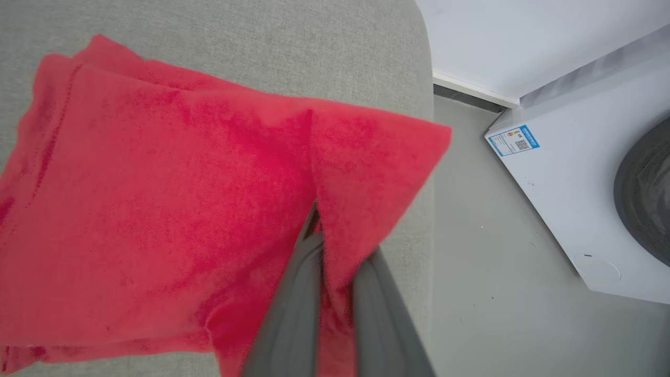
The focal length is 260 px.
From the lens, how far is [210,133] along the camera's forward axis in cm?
15.2

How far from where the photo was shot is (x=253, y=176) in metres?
0.150

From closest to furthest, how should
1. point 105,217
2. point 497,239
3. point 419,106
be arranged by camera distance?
point 105,217
point 419,106
point 497,239

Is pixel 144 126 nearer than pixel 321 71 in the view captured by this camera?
Yes

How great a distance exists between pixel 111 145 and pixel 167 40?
0.286ft

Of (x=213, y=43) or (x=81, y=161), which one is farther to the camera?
(x=213, y=43)

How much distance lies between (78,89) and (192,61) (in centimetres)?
6.9

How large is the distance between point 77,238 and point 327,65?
0.205 meters

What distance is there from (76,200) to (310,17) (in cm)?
21.6

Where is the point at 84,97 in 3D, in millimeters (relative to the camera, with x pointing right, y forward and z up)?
(-138, 136, 49)

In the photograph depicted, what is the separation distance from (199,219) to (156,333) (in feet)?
0.212

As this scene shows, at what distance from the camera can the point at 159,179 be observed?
0.469 feet

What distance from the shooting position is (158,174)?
0.143 metres

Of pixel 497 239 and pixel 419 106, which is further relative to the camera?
pixel 497 239

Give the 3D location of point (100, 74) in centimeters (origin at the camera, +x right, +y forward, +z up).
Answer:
(-13.3, 14.0, 6.3)

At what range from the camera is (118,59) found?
0.149 meters

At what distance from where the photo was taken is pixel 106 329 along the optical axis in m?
0.126

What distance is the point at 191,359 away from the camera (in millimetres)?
152

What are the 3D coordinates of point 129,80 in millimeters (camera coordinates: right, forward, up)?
(-118, 145, 61)

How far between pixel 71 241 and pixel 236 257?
0.084m

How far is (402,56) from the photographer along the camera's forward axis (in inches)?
10.15

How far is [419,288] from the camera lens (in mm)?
209

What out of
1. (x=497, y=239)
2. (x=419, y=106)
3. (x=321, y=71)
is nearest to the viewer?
(x=321, y=71)
